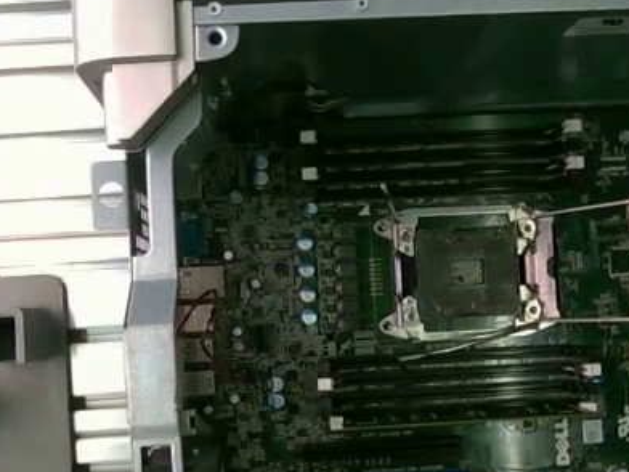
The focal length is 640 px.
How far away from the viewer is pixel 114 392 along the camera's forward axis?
1.190ft

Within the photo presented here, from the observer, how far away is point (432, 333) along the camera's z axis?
363 millimetres

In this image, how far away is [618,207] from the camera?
38.3cm

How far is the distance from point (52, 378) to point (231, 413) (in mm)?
108

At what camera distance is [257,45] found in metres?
0.244

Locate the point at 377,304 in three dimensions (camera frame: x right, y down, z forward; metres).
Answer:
(0.035, 0.039, 0.362)

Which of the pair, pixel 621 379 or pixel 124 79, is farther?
pixel 621 379

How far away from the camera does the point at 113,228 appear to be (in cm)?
22.2

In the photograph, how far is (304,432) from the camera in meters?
0.350

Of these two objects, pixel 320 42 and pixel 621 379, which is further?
pixel 621 379

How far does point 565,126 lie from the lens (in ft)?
1.206

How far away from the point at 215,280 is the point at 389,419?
0.125m

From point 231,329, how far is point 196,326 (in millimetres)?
31

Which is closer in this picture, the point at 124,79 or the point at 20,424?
the point at 124,79

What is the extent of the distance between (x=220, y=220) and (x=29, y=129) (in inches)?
5.16

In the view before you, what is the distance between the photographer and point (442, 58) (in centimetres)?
28.2

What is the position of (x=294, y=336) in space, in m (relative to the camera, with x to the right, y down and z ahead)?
(-0.012, 0.057, 0.356)
